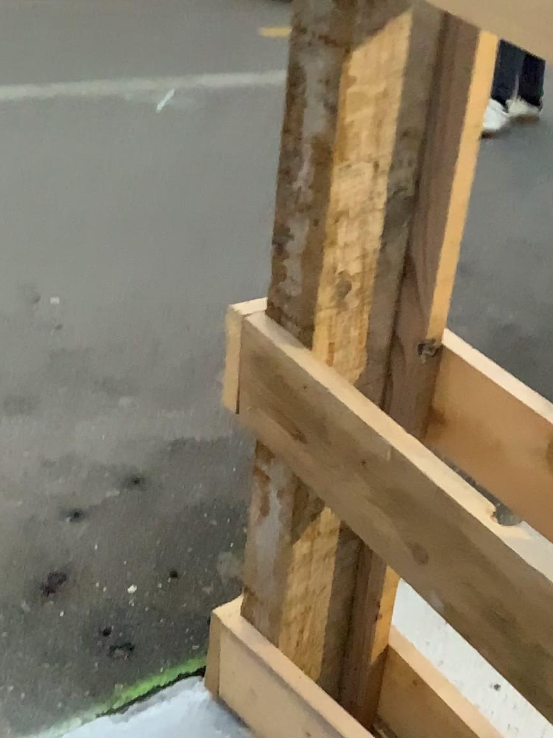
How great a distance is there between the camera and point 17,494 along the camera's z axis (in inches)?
71.3

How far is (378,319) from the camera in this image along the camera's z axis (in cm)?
112

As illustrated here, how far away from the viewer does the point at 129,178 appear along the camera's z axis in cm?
356

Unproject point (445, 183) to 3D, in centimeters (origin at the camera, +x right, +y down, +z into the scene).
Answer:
(17, -18, 102)

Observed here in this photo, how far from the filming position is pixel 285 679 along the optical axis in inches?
48.5

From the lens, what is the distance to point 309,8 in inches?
36.7

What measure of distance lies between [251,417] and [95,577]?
62 cm

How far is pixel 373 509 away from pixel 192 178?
273 centimetres

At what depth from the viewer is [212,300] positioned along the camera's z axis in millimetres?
2709

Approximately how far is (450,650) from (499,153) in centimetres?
288

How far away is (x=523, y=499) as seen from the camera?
42.8 inches

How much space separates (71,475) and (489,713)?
855 millimetres

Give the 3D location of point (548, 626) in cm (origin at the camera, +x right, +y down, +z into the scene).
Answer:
(23, 21, 85)

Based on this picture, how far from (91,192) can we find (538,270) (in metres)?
1.46

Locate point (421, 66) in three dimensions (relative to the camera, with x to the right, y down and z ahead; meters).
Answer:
(0.14, -0.29, 0.97)

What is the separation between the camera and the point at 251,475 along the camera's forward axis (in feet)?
3.95

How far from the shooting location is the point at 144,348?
2387 millimetres
